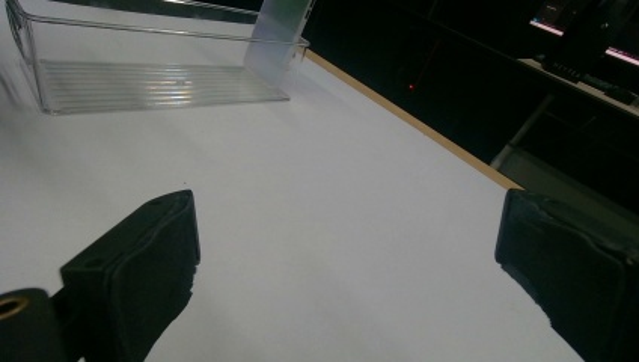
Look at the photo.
1. camera to the tray @ (152,79) distance pls
I need it in inches. Format: JSON
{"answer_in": 13.6}
2. What's the depth to the phone @ (278,33) in inches? Format: JSON
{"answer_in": 15.8}
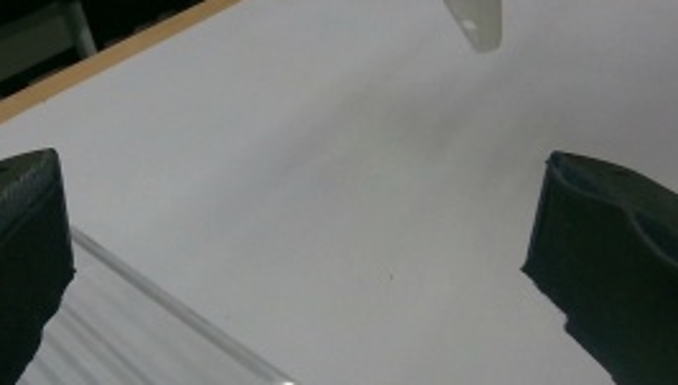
3. camera to the surface at (319,342) distance pls
I need it in inches. Format: JSON
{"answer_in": 9.0}
4. What's the depth to the surface at (202,363) in inches? Format: JSON
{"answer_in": 8.8}
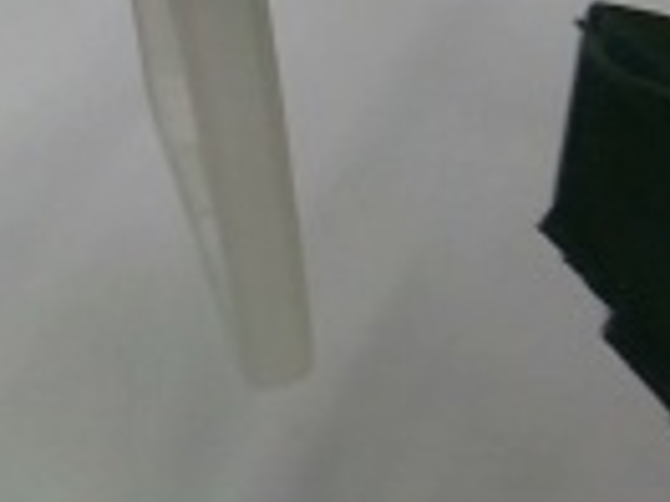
5. camera to the surface at (464,474) distance pls
I need it in inches. Format: JSON
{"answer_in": 9.4}
6. What's the depth to the surface at (114,392) in inches? Format: JSON
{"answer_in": 9.8}
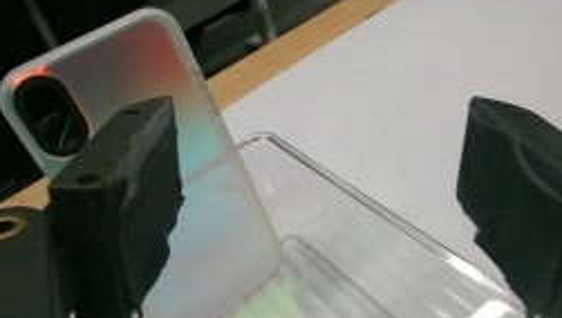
7. camera to the phone case @ (216,220) distance pls
I need it in inches. Format: JSON
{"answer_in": 9.1}
8. What's the depth to the surface at (359,36) in inches? Format: JSON
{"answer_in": 17.9}
